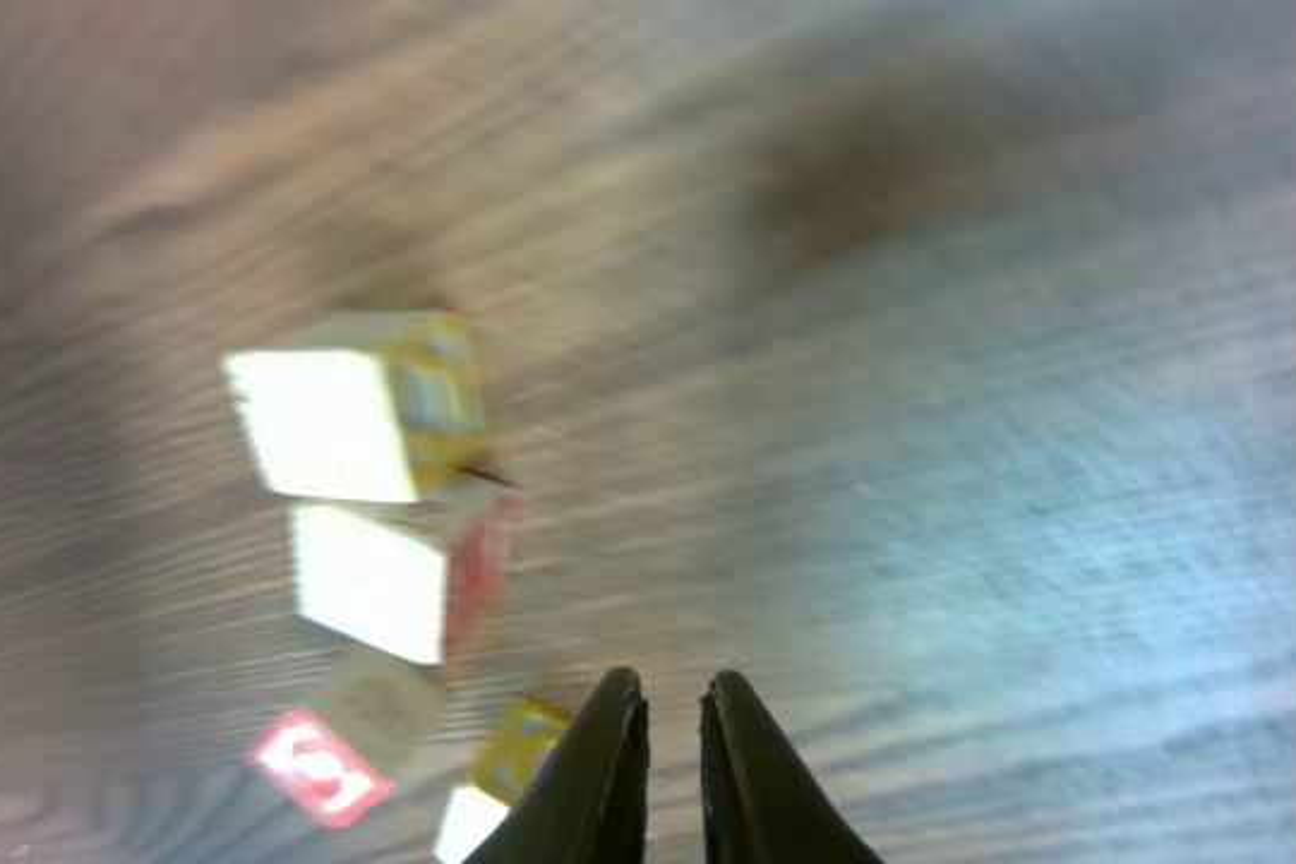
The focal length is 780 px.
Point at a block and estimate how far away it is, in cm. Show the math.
Position in the image: (354, 392)
Opposite edges: (238, 406), (483, 406)
Apparent size = 483 - 238 = 245 px
True size ≈ 4.6 cm
Depth = focal length * true size / apparent size = 780 * 4.6 / 245 = 14.6 cm
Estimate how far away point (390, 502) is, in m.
0.154
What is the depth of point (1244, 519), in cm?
12.7
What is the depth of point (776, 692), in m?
0.173
